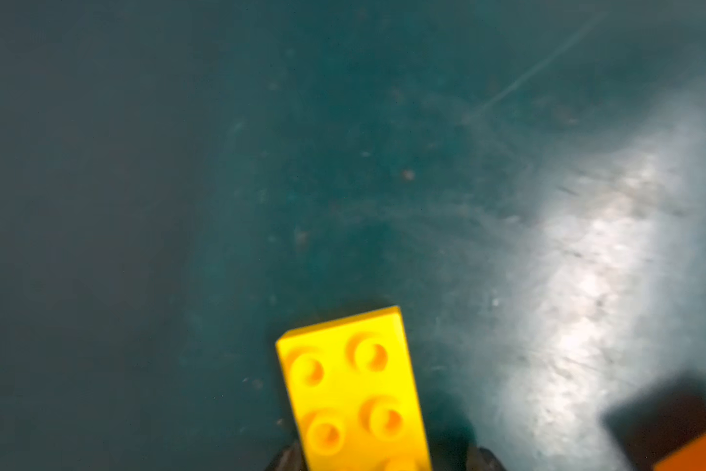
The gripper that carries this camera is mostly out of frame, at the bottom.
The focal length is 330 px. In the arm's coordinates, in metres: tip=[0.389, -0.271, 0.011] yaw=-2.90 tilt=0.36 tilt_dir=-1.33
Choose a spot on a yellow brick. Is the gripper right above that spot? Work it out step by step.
Yellow brick: at (360, 439)
Going straight down, the gripper lands at: (388, 470)
Offset right in the picture: about -0.008 m
Offset up in the picture: about 0.015 m
Picture right, in the arm's axes = (cos(yaw), sin(yaw)) = (cos(-2.90), sin(-2.90)) = (-0.971, -0.239)
Picture up, in the arm's axes = (-sin(yaw), cos(yaw)) = (0.239, -0.971)
Move = offset right * picture right + offset up * picture up = -0.008 * (-0.971, -0.239) + 0.015 * (0.239, -0.971) = (0.011, -0.013) m
Target = tip + move = (0.389, -0.271) + (0.011, -0.013) = (0.400, -0.284) m
Distance to move = sqrt(0.011^2 + (-0.013)^2) = 0.017 m
Lined up (within 0.02 m)? 0.017 < 0.02, so yes
